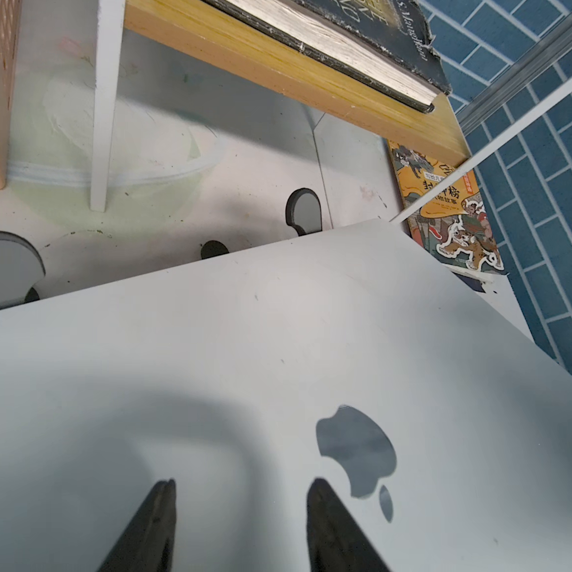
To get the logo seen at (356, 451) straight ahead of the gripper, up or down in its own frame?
down
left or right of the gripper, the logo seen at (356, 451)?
right
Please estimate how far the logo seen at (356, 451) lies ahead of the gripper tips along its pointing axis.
about 1.2 in
